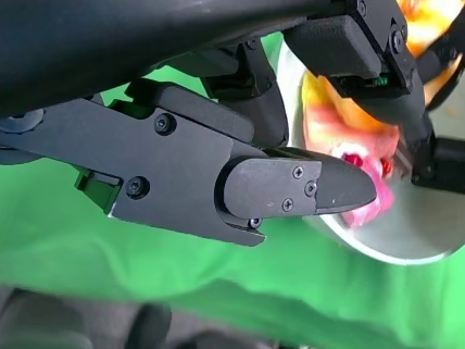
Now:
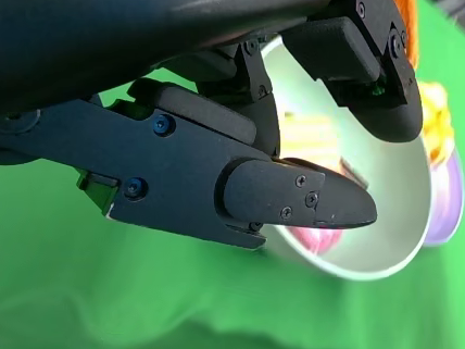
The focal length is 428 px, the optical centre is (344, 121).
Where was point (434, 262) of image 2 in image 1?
out of view
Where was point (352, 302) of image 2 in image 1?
[396, 273]
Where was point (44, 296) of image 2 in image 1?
[75, 242]
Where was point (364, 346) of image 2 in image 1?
[405, 319]
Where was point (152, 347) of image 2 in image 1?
[182, 301]
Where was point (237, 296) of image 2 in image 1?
[273, 257]
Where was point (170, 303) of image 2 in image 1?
[202, 260]
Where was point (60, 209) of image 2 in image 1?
hidden
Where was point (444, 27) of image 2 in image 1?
out of view
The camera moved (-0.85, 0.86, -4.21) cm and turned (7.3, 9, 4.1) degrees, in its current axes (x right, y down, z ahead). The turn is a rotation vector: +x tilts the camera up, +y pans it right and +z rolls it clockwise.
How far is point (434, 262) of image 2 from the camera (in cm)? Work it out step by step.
In image 1: out of view, so can't triangulate
Depth ≈ 51.4 cm
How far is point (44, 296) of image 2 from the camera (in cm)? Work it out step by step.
In image 1: (75, 242)
Lens distortion: too large to triangulate
Depth ≈ 25.2 cm
